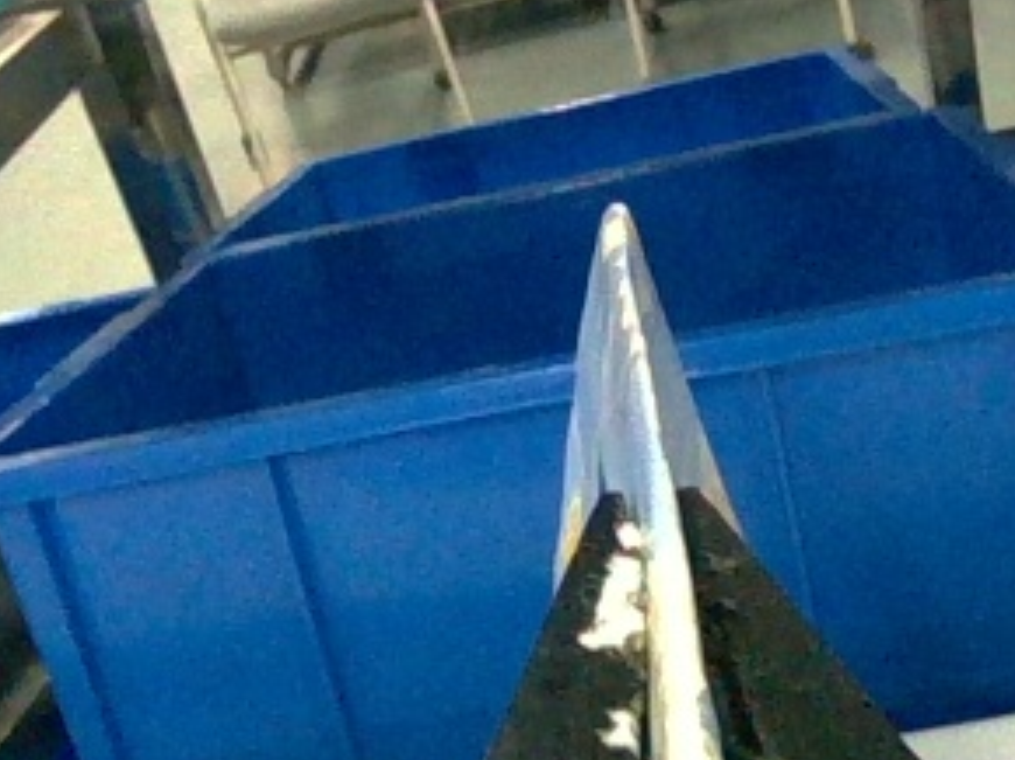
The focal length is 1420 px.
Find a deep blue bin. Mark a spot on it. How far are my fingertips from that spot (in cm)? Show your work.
Where the fingertips would meet: at (643, 544), depth ≈ 10.0 cm
Deep blue bin: at (817, 89), depth ≈ 111.4 cm
Ahead = object depth - fingertip depth = 111.4 - 10.0 = 101.4 cm
Right of the fingertips ≈ 22.5 cm
Down from the fingertips ≈ -13.0 cm
Straight-line distance = √(ahead² + right² + down²) = √(101.4² + 22.5² + (-13.0)²) = 104.7 cm
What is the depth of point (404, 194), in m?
1.183
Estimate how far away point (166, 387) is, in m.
0.776
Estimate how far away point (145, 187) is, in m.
1.219
